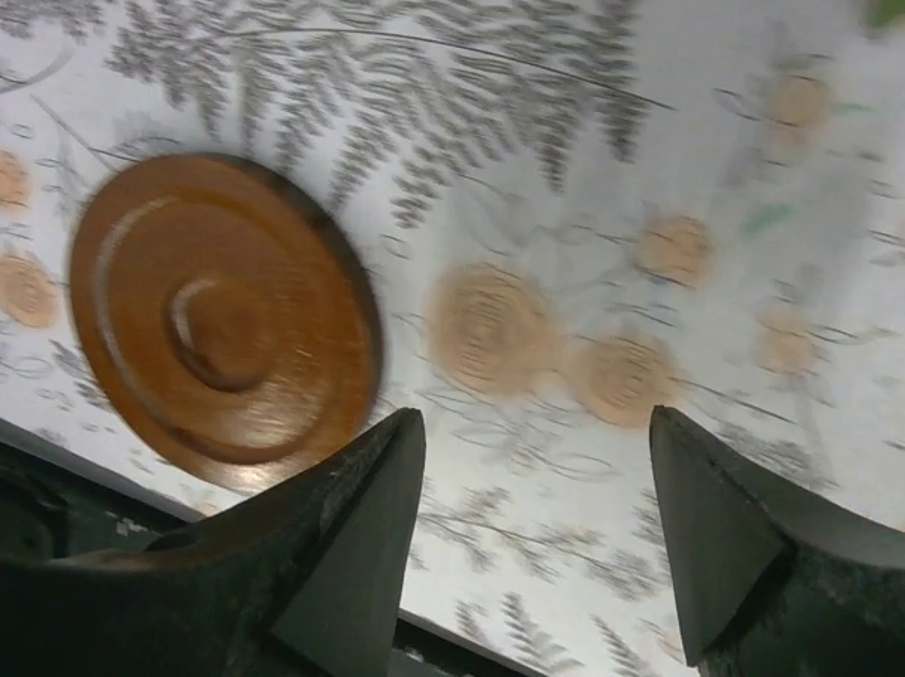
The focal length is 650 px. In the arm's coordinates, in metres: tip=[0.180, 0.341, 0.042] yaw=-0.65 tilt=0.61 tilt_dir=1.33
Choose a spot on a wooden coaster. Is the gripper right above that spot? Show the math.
Wooden coaster: at (223, 302)
Where the gripper would land: (573, 369)
Error right in the picture ≈ -0.109 m
Error up in the picture ≈ 0.015 m
Picture right, in the arm's axes = (cos(yaw), sin(yaw)) = (cos(-0.65), sin(-0.65)) = (0.796, -0.605)
Picture up, in the arm's axes = (-sin(yaw), cos(yaw)) = (0.605, 0.796)
Move = error right × picture right + error up × picture up = -0.109 × (0.796, -0.605) + 0.015 × (0.605, 0.796) = (-0.078, 0.078) m
Goal = tip + move = (0.180, 0.341) + (-0.078, 0.078) = (0.102, 0.419) m
Distance to move = √((-0.078)² + 0.078²) = 0.110 m
Lined up (within 0.02 m)? 0.110 ≥ 0.02, so no
